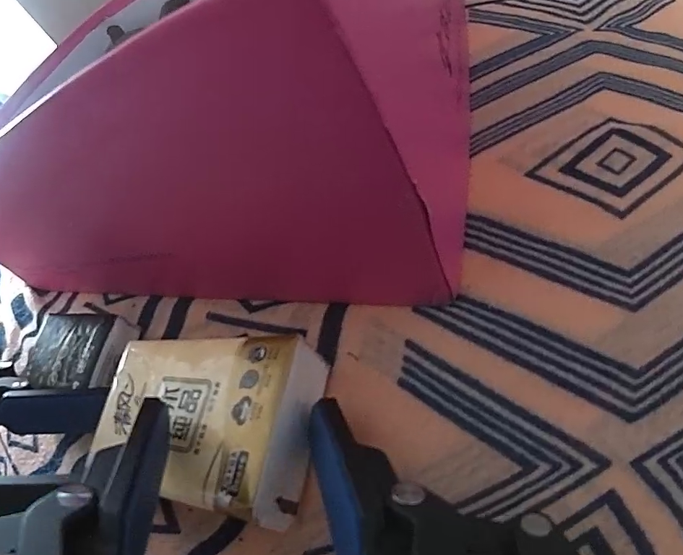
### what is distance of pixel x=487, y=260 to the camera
around 140 millimeters

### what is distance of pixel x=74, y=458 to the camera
around 156 millimeters

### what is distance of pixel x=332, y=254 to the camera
around 128 millimeters

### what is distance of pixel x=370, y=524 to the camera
around 74 millimeters

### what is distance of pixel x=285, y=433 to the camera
around 113 millimeters

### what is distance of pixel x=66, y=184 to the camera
around 127 millimeters

